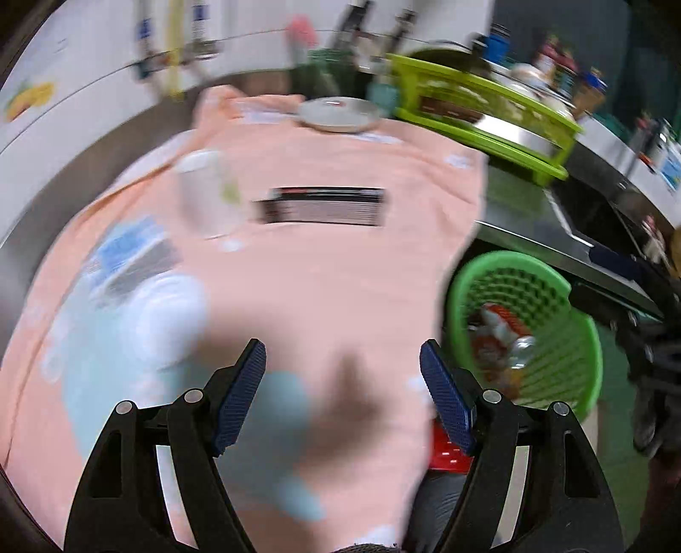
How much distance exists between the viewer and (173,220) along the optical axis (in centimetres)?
28.4

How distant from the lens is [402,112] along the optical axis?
1.418 ft

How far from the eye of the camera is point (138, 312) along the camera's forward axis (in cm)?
20.3

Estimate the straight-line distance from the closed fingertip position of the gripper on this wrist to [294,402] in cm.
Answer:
7.9

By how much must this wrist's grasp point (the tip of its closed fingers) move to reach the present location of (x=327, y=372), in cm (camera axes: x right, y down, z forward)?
(-1.1, 3.9, 5.9)

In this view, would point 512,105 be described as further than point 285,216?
Yes

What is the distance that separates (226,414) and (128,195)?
41.7 centimetres

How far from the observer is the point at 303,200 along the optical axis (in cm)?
25.4

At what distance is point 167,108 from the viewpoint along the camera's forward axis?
1.159 feet

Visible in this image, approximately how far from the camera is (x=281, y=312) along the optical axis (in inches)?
8.60

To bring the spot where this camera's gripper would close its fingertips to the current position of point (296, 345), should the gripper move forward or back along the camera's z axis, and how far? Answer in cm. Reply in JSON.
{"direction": "forward", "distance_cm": 7.1}

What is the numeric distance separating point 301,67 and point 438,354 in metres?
0.675

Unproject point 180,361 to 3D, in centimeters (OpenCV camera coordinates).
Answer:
(-13.6, 7.2, 18.1)

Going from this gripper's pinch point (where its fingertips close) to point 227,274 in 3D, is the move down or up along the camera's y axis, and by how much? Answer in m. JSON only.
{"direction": "up", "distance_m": 0.036}

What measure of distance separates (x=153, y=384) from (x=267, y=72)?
65.3 centimetres

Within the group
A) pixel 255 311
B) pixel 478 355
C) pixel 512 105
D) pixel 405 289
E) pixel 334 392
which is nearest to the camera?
pixel 334 392

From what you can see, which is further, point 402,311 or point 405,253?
point 405,253

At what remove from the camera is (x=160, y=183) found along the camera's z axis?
1.103 feet

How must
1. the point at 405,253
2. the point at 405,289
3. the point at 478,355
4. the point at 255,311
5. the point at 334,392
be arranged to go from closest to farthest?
the point at 334,392 → the point at 255,311 → the point at 405,289 → the point at 405,253 → the point at 478,355

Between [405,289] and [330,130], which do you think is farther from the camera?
[330,130]

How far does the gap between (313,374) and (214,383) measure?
117mm

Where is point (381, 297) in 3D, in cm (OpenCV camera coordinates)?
(3.5, 2.0, 23.3)

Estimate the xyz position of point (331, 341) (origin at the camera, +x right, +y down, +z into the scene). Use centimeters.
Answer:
(-0.9, 5.3, 20.5)

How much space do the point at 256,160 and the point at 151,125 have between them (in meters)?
0.248

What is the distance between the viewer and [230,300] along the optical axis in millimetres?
221

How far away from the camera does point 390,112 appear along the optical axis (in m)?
0.487

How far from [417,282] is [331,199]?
11.7 cm
